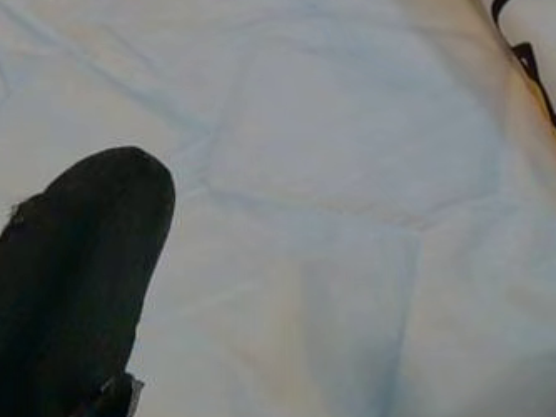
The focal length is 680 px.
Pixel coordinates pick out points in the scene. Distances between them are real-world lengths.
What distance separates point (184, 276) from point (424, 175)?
0.103m

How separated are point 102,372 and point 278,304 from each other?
0.589ft

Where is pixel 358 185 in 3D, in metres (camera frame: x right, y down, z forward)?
(0.033, -0.009, 0.275)

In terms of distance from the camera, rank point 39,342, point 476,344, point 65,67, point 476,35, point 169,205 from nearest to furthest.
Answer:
point 39,342 < point 169,205 < point 476,344 < point 476,35 < point 65,67

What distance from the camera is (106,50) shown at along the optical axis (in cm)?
33.9

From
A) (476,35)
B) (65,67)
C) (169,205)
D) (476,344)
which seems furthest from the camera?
(65,67)

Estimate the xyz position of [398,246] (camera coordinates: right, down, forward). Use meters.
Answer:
(0.047, 0.014, 0.261)

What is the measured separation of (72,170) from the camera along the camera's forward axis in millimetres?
94

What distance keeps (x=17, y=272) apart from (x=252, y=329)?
0.627 feet

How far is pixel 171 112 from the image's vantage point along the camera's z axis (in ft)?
1.023

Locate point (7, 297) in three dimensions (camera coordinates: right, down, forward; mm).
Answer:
(-26, 8, 68)

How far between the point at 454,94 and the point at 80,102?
0.174 m

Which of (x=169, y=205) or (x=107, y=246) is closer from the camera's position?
(x=107, y=246)

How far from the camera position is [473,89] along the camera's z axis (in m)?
0.284

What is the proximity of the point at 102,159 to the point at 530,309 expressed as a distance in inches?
7.61

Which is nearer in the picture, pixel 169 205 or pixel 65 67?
pixel 169 205

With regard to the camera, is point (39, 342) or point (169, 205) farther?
point (169, 205)

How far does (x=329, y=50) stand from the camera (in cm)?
31.0

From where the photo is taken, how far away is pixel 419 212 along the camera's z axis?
265 mm

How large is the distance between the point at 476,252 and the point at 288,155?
3.42 inches

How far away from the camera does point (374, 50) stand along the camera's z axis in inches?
11.97

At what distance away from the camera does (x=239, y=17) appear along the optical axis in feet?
1.088

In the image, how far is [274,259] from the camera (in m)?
0.267
